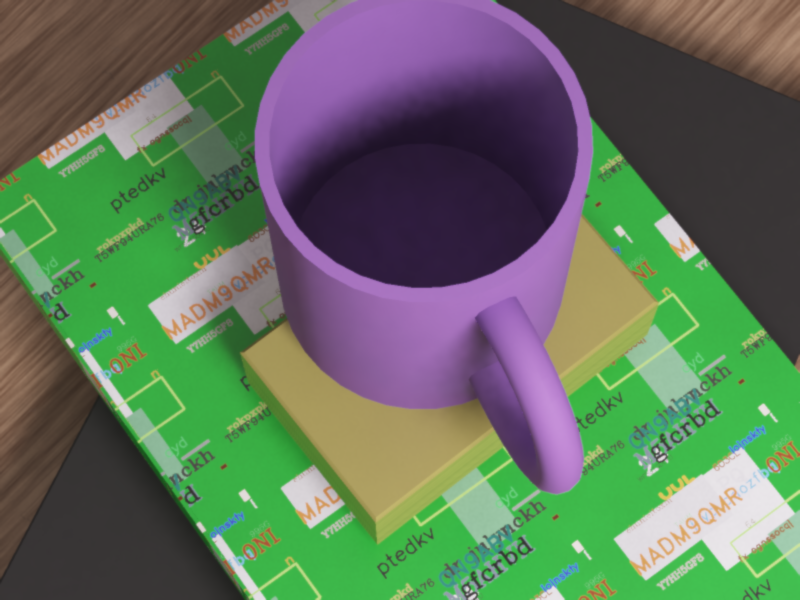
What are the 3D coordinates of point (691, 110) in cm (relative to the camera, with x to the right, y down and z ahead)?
(8.1, -5.3, 59.1)

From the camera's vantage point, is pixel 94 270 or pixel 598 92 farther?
pixel 598 92

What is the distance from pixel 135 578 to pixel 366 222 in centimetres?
11.5

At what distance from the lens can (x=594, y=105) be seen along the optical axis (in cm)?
59.1

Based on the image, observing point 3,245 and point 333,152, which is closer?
point 333,152

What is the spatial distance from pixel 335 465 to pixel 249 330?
0.056m

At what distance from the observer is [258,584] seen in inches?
20.59

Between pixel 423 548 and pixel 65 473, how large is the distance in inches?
4.00

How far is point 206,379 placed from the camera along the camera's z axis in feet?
1.768

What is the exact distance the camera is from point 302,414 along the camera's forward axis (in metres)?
0.507

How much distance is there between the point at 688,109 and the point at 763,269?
0.166 feet

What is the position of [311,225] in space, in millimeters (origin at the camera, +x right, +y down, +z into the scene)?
(-22, -18, 517)

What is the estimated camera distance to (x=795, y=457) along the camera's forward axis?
1.746 feet

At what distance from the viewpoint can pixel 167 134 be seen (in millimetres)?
559

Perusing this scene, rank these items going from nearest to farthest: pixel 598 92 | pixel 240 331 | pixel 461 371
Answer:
pixel 461 371 → pixel 240 331 → pixel 598 92

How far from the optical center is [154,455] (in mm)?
533

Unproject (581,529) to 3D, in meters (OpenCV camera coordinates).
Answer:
(0.045, 0.057, 0.527)

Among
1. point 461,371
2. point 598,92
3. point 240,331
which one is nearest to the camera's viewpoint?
point 461,371

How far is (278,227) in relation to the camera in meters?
0.434

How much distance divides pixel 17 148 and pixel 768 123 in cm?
21.5

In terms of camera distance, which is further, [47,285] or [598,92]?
[598,92]

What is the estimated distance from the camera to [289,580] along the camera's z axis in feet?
1.717

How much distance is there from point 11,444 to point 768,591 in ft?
0.697
